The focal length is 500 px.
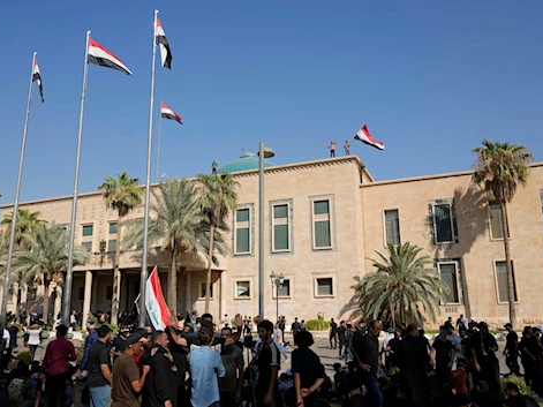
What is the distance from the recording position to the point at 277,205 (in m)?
36.0

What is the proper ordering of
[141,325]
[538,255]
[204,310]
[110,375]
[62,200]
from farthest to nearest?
[62,200] → [204,310] → [538,255] → [141,325] → [110,375]

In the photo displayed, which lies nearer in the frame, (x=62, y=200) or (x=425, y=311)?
(x=425, y=311)

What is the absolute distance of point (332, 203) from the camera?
34205mm

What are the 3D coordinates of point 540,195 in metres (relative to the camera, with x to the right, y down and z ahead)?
(16.02, -0.48, 30.27)

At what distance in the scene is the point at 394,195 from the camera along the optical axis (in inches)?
1337

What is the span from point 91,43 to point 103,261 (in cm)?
2039

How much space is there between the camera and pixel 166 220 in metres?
30.6

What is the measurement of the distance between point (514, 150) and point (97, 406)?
1105 inches

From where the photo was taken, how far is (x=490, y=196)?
31006mm

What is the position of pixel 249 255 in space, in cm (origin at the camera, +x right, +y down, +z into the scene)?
(-159, 375, 3590)

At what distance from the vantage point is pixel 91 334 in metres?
8.93

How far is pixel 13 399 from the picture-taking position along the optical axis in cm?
886

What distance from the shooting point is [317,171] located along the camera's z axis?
3533 cm

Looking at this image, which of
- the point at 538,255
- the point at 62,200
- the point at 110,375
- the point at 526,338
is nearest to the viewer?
the point at 110,375

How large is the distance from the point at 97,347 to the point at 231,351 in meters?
1.90

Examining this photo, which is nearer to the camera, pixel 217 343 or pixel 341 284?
pixel 217 343

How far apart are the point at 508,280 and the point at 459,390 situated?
22.8 meters

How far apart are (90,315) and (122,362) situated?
1174 inches

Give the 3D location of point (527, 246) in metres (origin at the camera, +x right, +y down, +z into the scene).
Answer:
(15.13, 2.53, 29.99)

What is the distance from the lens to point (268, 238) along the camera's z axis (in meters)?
35.9

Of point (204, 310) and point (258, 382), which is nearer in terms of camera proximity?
point (258, 382)

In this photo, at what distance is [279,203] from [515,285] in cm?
1581
